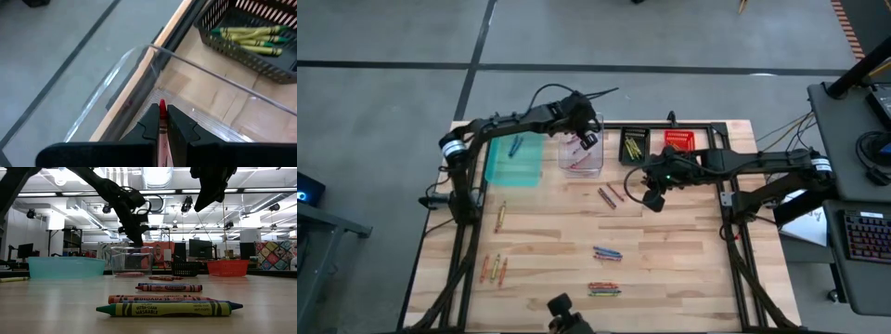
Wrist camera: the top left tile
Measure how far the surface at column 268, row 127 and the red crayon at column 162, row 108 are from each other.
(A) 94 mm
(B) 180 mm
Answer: (B) 180 mm
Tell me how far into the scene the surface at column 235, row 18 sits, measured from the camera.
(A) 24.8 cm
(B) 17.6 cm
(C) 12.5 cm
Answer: (A) 24.8 cm
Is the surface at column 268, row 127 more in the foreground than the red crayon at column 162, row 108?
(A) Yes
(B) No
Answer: (B) No
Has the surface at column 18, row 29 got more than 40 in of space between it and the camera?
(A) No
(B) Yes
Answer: (B) Yes
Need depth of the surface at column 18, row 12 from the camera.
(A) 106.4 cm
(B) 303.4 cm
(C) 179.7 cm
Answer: (C) 179.7 cm
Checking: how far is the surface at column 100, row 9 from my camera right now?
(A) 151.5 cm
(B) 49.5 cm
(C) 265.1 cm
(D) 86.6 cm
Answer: (A) 151.5 cm
